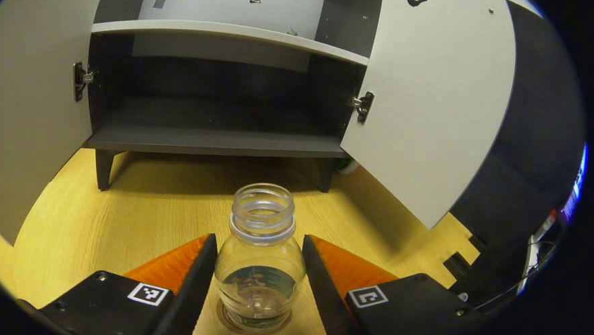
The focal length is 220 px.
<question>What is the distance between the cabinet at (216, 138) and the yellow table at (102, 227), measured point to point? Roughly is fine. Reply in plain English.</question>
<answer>~25 centimetres</answer>
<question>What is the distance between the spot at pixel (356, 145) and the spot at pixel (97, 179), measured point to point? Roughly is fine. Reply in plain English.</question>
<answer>~46 centimetres</answer>
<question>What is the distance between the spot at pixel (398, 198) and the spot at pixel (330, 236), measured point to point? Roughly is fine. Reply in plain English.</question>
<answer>~14 centimetres</answer>
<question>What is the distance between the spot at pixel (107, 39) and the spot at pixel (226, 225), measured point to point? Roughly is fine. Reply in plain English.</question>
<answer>~40 centimetres</answer>
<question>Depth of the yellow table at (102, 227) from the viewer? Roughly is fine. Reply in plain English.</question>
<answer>It's 22 centimetres away.</answer>
